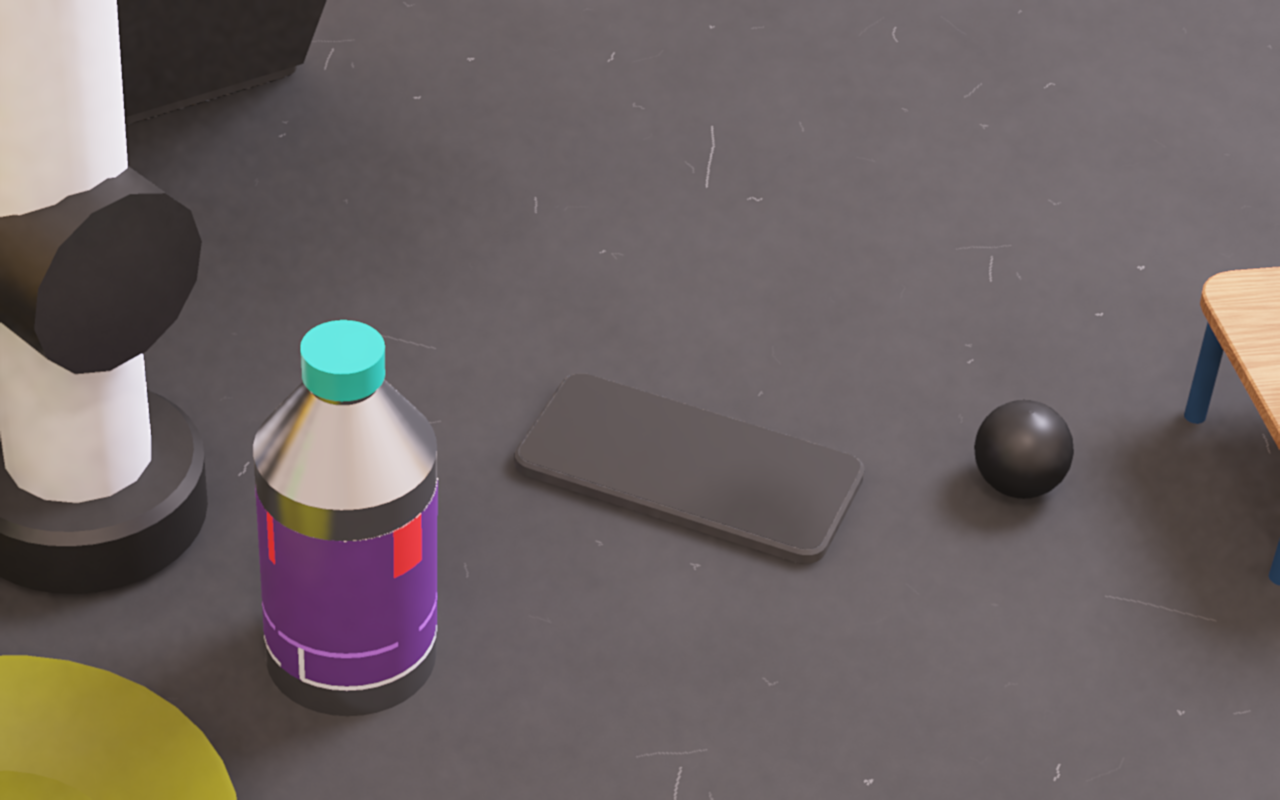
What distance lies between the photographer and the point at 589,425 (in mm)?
1133

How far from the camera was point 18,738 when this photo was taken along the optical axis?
97.8 centimetres

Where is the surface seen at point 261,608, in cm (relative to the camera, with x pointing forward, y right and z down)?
(104.9, -15.4, 8.5)

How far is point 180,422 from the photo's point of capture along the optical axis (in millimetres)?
1080

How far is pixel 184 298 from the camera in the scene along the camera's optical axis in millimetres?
998

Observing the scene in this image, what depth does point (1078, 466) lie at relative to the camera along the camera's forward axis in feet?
3.75

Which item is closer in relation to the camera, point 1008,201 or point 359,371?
point 359,371

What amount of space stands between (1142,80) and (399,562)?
0.60 meters

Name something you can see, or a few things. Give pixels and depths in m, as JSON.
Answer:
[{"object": "ball", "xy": [1024, 449], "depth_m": 1.095}]

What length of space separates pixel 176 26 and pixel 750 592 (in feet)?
1.33

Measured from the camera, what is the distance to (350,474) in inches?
36.76

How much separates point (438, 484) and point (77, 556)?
16.2 centimetres

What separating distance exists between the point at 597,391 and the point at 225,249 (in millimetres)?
206

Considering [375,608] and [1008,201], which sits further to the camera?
[1008,201]

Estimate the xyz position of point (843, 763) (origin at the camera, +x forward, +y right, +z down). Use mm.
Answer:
(1003, 79, 142)

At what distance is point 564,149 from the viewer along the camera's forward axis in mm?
1304

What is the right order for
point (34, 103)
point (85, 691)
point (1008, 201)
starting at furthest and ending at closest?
point (1008, 201)
point (85, 691)
point (34, 103)

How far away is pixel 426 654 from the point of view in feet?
3.32
